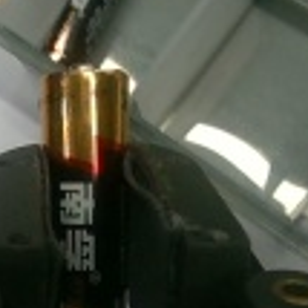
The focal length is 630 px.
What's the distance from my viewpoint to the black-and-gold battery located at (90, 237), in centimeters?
9.2 cm
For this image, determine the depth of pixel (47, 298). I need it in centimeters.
7.3 cm
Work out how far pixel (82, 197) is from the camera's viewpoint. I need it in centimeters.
9.1 cm
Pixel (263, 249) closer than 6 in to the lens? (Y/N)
N
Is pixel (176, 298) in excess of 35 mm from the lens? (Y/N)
Y
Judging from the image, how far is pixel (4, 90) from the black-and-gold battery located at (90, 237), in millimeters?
115 mm
